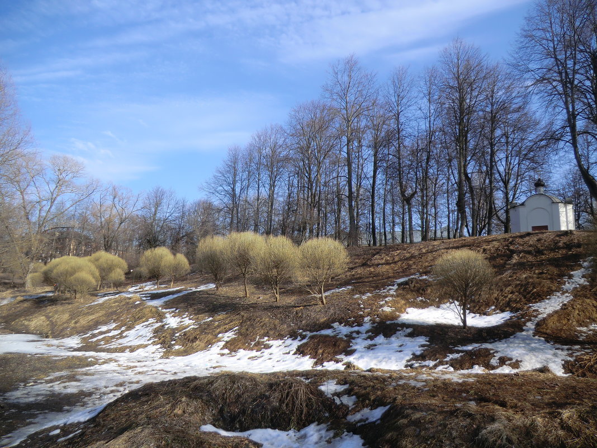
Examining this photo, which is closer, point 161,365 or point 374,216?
point 161,365

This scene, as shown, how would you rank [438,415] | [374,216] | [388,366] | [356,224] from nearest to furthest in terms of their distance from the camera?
[438,415] < [388,366] < [374,216] < [356,224]

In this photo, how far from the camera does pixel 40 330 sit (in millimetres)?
21172

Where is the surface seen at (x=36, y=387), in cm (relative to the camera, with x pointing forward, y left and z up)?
(890, 719, -447)

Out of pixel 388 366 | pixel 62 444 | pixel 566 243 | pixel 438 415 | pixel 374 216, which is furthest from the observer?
pixel 374 216

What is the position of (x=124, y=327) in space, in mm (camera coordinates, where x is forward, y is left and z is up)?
(18375, 9823, -5853)

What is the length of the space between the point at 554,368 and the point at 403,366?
3.29 meters

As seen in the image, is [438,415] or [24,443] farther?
[24,443]

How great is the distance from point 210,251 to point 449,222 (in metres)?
26.3

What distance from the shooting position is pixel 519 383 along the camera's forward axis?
5402mm

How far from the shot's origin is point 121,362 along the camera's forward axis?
12.3 meters

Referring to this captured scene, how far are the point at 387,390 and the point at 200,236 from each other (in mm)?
38784

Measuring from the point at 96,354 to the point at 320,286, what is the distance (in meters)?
10.1

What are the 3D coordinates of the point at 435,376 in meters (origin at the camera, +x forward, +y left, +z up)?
(6.32, -2.67, -2.96)

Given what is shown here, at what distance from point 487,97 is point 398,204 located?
14365 millimetres

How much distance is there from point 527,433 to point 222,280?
22.6 meters

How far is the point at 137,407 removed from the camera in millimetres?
4855

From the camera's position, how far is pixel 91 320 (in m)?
20.9

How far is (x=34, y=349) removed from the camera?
593 inches

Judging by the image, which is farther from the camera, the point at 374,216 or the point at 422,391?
the point at 374,216

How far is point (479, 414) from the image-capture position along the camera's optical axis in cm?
365

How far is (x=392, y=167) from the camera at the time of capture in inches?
1070

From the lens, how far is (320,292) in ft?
51.1
